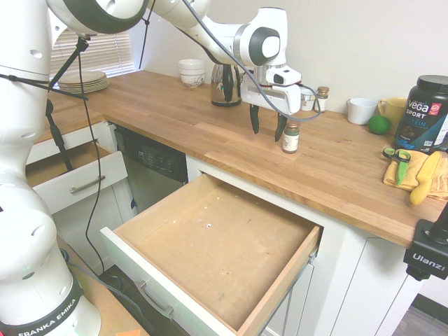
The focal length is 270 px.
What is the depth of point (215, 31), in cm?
66.1
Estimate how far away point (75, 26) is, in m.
0.360
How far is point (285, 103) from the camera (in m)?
0.735
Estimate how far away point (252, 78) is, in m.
0.794
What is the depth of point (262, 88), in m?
0.780
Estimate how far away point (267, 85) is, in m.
0.747
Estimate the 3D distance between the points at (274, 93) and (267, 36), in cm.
17.4
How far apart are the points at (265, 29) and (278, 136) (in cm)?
30.0
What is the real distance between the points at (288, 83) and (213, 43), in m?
0.211
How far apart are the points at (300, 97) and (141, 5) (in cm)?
49.7
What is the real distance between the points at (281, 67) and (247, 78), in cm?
12.3
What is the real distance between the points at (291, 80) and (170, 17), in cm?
35.1
